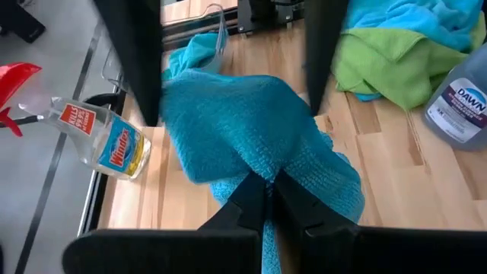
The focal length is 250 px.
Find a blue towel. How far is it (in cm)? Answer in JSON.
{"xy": [259, 163], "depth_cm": 9.9}
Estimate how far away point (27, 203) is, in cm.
171.1
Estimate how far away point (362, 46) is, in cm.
41.7
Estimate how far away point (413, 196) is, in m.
0.363
